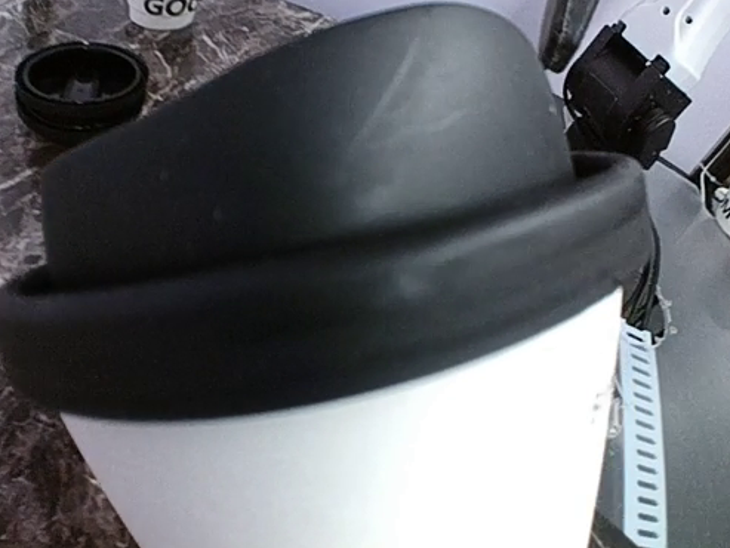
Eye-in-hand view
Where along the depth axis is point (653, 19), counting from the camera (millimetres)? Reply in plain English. In this image, the depth of point (653, 19) is roughly 283 millimetres.
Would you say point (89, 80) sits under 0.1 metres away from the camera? No.
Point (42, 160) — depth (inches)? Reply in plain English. Looking through the camera, point (42, 160) is about 10.4 inches away.
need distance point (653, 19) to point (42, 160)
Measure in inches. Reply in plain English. The distance of point (653, 19) from point (42, 160) is about 16.3 inches.
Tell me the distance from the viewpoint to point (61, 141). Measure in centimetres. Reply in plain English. Point (61, 141) lies at roughly 26.8 centimetres from the camera.
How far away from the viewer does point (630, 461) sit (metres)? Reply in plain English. Seen from the camera, point (630, 461) lies at a depth of 0.271 metres.
